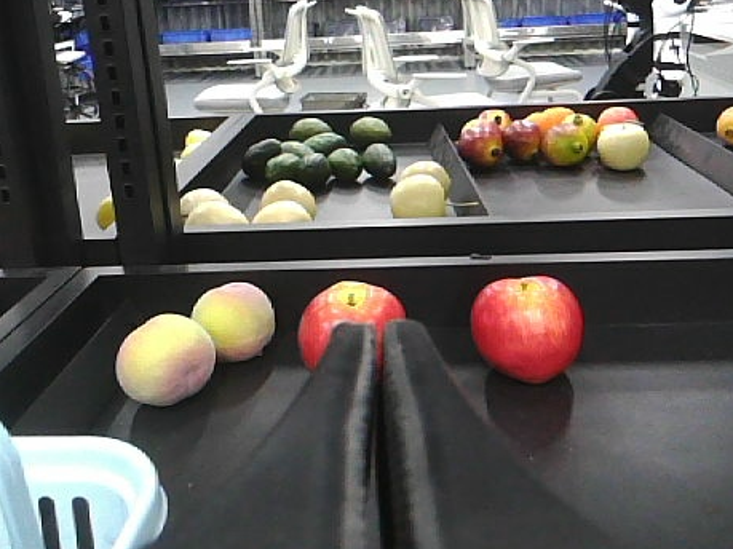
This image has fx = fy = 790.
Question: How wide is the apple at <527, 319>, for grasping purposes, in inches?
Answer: 3.8

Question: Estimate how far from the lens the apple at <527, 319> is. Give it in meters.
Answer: 0.674

